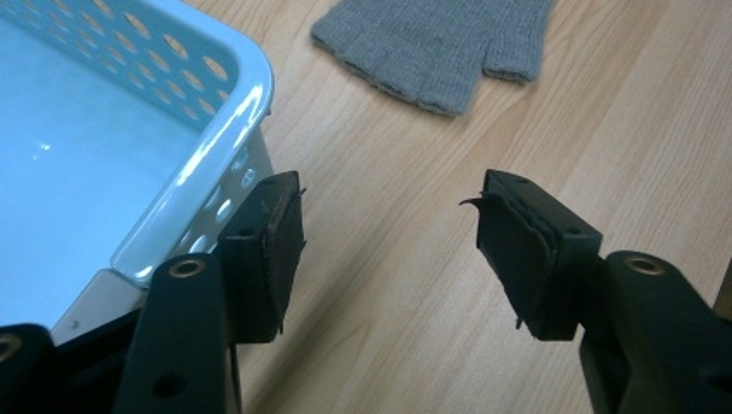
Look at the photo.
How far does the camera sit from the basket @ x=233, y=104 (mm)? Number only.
94
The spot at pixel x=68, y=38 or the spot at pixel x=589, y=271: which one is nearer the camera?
spot at pixel x=589, y=271
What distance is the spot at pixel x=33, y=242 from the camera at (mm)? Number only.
162
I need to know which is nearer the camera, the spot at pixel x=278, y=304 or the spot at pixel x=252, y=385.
spot at pixel x=278, y=304
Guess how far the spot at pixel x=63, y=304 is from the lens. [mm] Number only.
155
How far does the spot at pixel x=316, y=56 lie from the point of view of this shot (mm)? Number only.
200
